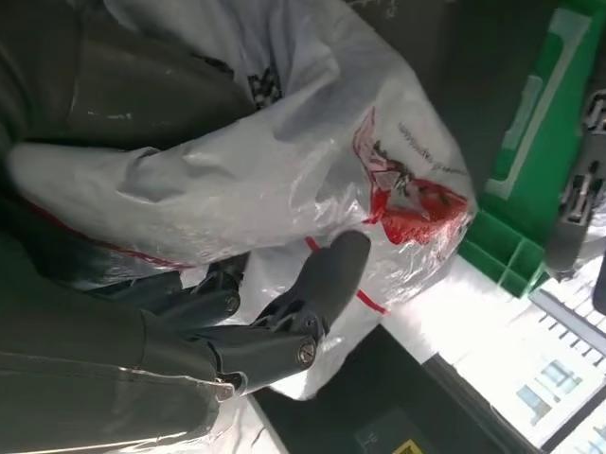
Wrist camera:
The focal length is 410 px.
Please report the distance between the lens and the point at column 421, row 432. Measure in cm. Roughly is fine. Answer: roughly 30 cm
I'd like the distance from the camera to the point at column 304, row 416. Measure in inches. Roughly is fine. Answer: roughly 12 in
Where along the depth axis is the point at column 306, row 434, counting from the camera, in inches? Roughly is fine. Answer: roughly 12 in
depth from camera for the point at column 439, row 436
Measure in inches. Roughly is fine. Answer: roughly 12 in
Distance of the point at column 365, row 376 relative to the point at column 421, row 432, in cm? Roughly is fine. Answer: roughly 6 cm
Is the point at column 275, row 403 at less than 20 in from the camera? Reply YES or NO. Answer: YES
